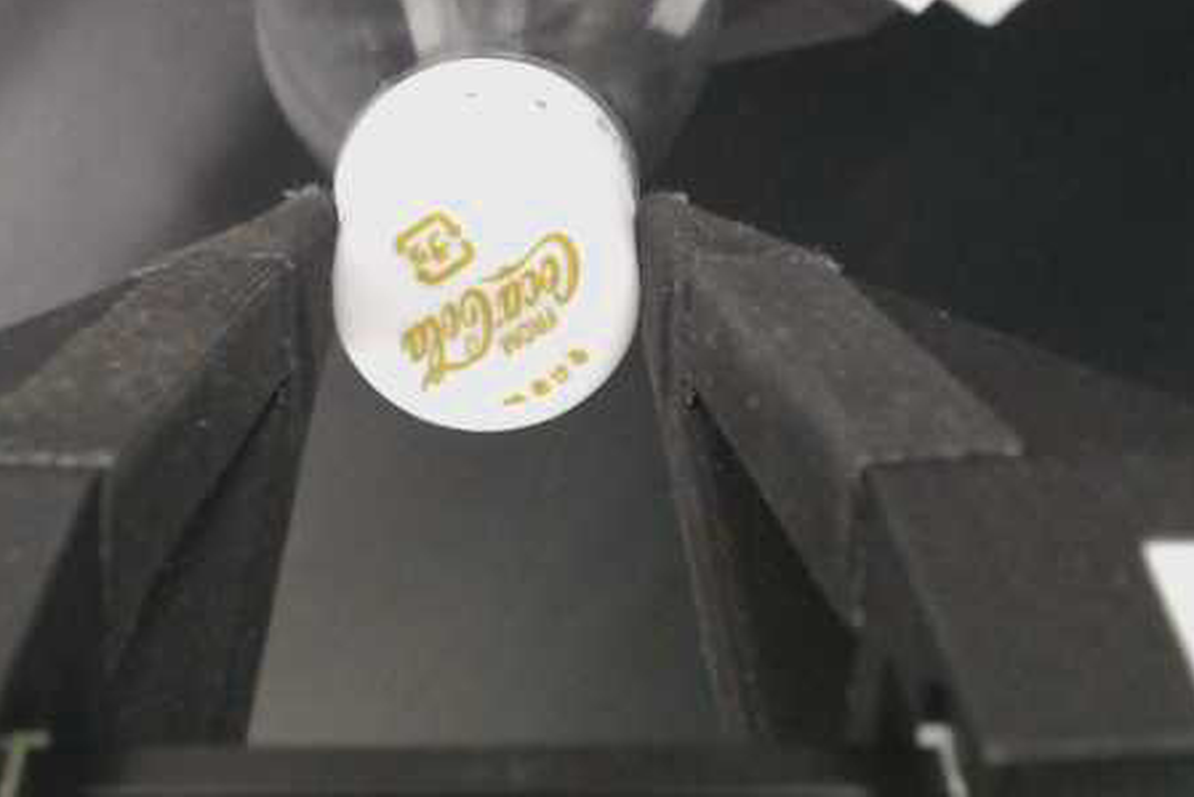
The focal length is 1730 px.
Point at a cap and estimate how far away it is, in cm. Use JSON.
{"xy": [486, 177], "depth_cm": 16.9}
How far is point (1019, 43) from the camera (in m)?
0.356
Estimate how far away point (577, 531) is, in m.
0.402
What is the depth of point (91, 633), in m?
0.092
